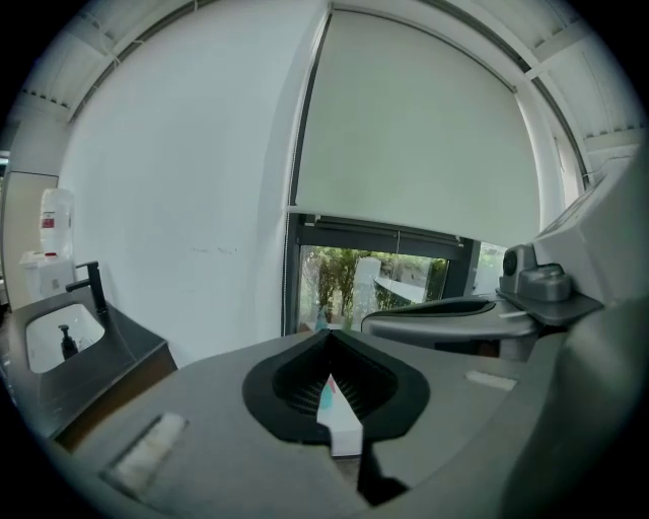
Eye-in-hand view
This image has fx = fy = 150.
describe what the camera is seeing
A fisheye view of a white-walled room with grey equipment and a black V-shaped piece in the foreground, a sink on the left and a large window behind.
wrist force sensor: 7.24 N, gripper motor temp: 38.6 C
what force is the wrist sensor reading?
The wrist force sensor reads 7.24 N.
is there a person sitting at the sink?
No, nobody is at the sink.
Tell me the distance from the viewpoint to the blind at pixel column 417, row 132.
Around 39.9 cm.
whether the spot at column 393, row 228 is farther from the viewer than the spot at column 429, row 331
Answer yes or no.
Yes.
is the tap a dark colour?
Yes, it's black.
